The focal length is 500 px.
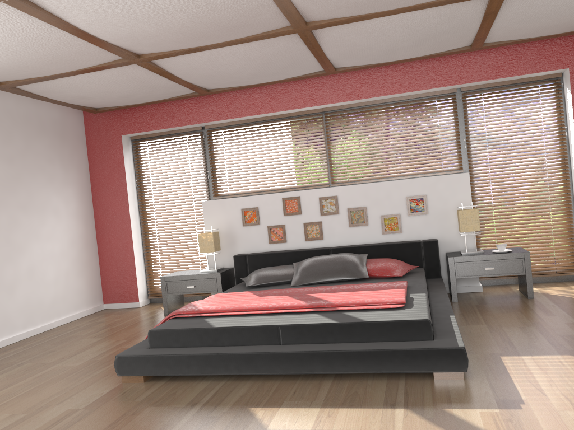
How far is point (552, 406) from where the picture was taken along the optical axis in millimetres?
2306

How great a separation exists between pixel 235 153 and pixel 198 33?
2.45 metres

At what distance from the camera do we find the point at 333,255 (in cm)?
468

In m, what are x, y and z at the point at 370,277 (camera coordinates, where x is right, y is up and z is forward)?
(0.76, -0.58, 4.55)

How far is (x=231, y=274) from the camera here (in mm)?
5502

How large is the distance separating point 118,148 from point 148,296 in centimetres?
187

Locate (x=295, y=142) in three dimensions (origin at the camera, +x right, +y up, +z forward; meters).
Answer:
(0.09, 0.83, 5.69)

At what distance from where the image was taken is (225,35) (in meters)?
3.68

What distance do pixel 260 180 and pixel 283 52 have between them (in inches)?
75.6

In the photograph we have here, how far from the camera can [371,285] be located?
3.98 m

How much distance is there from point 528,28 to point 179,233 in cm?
425

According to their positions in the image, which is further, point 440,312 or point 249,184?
point 249,184

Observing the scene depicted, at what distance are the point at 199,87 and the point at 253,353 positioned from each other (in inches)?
124

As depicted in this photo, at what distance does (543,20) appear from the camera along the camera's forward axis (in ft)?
13.1

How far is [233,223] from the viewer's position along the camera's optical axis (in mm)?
5604

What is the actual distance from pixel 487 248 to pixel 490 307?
1074 millimetres

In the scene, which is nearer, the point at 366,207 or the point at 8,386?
the point at 8,386

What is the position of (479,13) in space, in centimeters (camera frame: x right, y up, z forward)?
(148, 155, 381)

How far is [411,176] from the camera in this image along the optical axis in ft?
17.6

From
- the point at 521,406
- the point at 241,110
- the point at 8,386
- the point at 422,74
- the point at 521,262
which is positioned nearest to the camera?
the point at 521,406

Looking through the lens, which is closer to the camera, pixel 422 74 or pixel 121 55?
pixel 121 55

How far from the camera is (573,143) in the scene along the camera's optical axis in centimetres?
488

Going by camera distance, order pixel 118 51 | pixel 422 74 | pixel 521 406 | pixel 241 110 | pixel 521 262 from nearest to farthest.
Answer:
pixel 521 406
pixel 118 51
pixel 521 262
pixel 422 74
pixel 241 110
